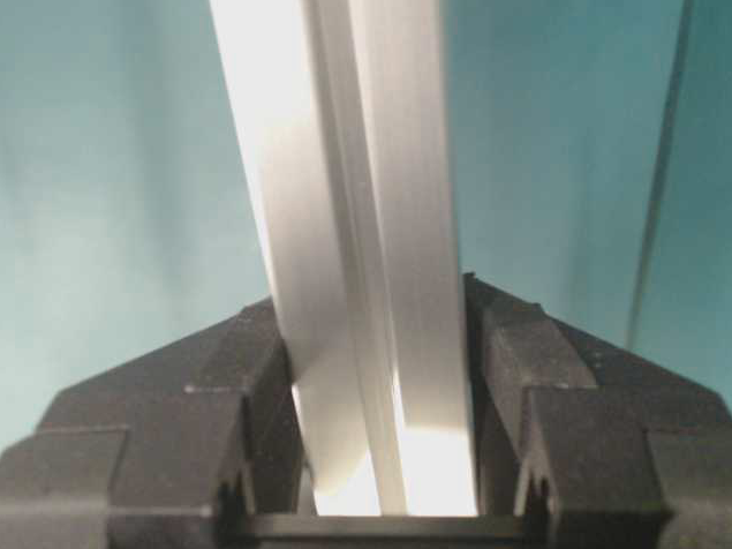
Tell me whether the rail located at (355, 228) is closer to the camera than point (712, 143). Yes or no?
Yes
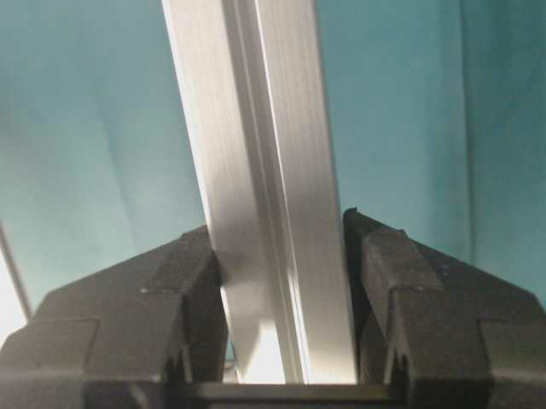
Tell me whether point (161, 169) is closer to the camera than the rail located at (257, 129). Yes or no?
No
